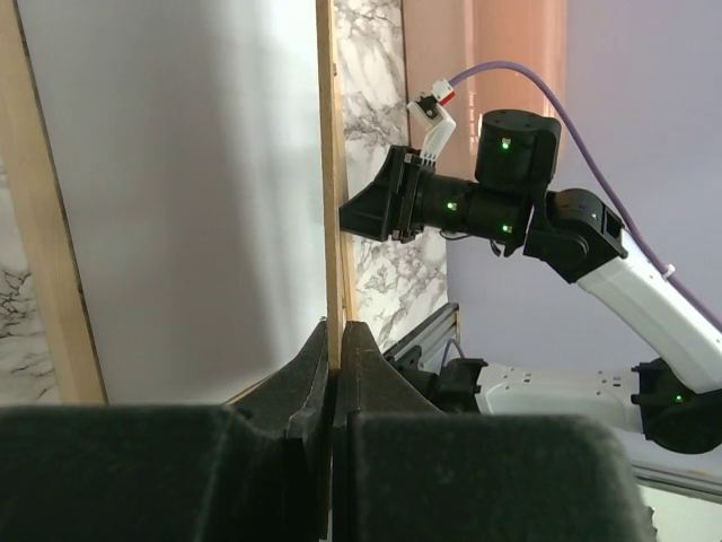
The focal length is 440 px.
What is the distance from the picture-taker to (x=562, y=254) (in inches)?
16.12

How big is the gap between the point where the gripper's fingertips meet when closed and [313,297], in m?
0.36

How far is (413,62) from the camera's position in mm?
673

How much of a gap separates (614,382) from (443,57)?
0.49m

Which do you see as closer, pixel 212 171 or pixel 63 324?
pixel 63 324

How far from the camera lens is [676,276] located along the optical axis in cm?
73.5

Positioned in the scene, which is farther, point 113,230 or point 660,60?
point 660,60

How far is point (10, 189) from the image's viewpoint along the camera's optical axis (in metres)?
0.25

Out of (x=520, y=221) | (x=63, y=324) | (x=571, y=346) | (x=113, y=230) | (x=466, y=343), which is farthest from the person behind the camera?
(x=466, y=343)

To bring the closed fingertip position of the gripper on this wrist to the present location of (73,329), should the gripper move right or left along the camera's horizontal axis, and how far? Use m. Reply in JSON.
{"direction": "left", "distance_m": 0.177}

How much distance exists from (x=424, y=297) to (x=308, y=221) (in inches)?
14.67

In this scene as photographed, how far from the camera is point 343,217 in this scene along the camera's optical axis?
1.623 ft

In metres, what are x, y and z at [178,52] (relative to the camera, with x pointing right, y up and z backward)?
(-0.143, 0.173, -0.339)

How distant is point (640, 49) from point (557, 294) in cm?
42.6

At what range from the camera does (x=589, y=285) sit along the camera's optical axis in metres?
0.42

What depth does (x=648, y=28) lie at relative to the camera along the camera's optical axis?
67.7 centimetres

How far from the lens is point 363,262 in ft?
1.99

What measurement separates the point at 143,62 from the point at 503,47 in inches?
18.87

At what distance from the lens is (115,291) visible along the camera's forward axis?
0.999ft

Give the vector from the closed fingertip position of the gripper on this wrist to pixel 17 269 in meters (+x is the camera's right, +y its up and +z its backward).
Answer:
(-0.195, 0.023, -0.104)

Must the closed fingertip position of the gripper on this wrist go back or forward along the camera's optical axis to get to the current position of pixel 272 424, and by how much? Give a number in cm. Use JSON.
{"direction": "back", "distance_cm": 8.2}

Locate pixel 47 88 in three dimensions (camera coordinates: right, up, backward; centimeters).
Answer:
(-19.0, 11.3, -26.2)

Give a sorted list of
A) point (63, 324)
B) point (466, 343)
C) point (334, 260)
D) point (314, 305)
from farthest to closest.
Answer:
point (466, 343) > point (314, 305) > point (63, 324) > point (334, 260)

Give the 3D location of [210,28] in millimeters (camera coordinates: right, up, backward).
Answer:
(-128, 205, -363)

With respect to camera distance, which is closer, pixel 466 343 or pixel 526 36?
pixel 526 36

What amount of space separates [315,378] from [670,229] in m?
0.82

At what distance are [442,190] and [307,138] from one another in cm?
16.0
